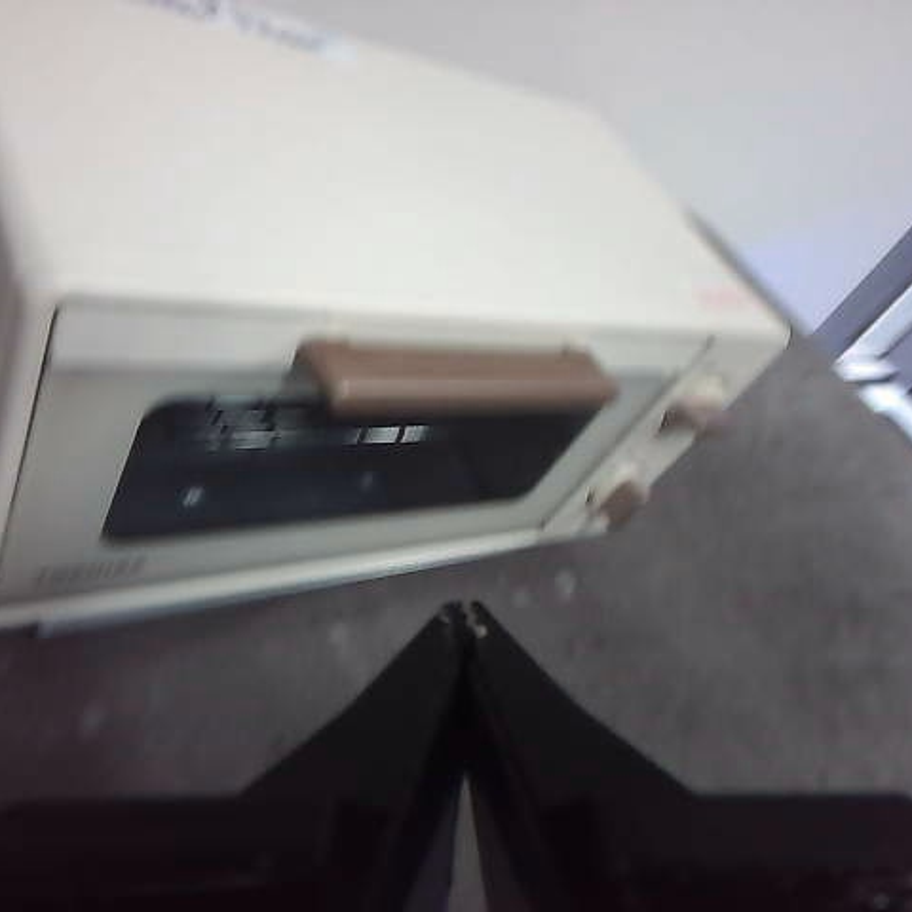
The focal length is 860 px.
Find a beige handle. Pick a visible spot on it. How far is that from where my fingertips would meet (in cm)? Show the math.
Where the fingertips would meet: at (469, 664), depth ≈ 12.3 cm
Beige handle: at (361, 379), depth ≈ 28.2 cm
Forward = object depth - fingertip depth = 28.2 - 12.3 = 15.9 cm
Right of the fingertips ≈ -3.4 cm
Down from the fingertips ≈ -5.5 cm
Total distance = √(forward² + right² + down²) = √(15.9² + (-3.4)² + (-5.5)²) = 17.2 cm
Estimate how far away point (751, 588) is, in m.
0.647
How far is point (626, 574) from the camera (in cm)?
58.8
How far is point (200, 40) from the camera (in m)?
0.367
